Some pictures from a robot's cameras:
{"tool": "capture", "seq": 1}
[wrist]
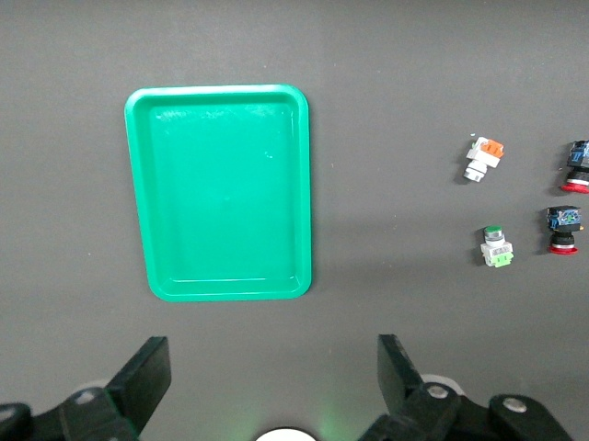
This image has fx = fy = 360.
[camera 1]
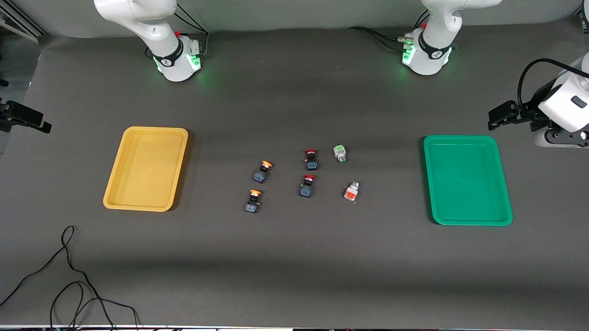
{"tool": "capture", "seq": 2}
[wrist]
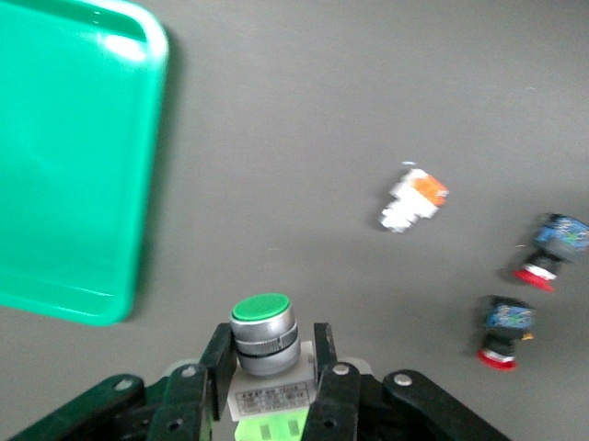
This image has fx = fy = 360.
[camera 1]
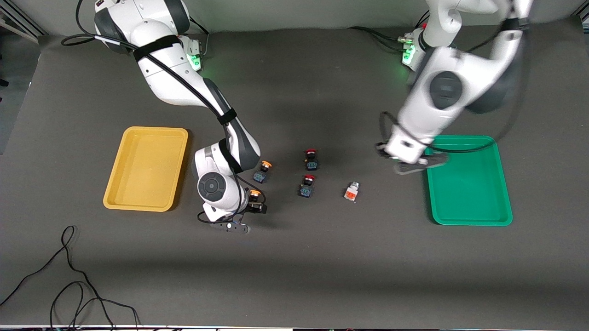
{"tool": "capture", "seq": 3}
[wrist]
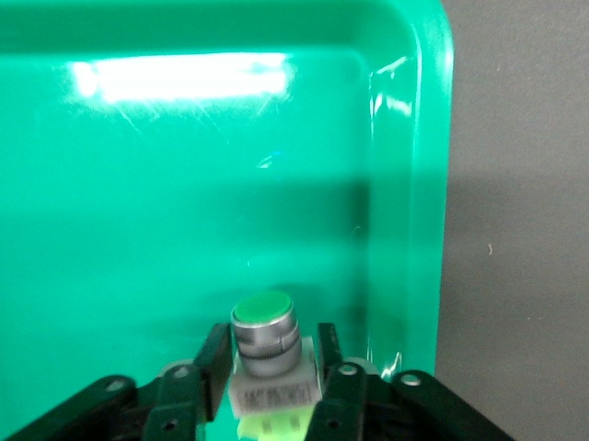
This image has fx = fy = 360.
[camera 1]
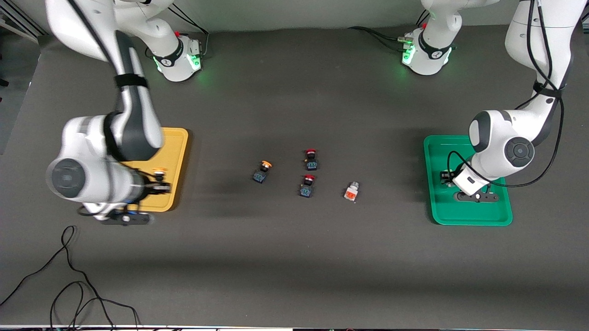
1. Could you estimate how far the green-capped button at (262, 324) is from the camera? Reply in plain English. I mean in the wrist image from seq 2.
0.137 meters from the camera.
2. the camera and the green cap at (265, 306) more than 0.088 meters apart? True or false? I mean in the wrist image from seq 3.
true
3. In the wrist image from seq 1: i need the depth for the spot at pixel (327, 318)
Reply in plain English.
That's 0.626 meters.
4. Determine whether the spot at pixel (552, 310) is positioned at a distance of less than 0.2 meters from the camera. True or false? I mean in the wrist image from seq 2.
false
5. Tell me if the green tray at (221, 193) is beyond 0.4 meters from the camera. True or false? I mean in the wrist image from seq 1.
true
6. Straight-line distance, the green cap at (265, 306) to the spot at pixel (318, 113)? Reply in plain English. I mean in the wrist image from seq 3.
0.087 meters
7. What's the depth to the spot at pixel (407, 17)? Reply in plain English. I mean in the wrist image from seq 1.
The camera is 0.506 meters from the spot at pixel (407, 17).
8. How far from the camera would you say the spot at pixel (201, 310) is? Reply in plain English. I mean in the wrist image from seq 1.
About 0.620 meters.
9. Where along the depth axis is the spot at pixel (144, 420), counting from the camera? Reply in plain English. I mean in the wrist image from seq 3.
It's roughly 0.104 meters from the lens.
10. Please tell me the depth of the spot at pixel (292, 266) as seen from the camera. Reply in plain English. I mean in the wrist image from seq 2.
That's 0.401 meters.
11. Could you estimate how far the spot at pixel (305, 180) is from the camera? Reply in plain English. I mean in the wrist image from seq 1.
Somewhere near 0.535 meters.
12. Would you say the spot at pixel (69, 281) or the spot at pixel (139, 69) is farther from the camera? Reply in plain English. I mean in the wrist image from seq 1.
Farther: the spot at pixel (69, 281)
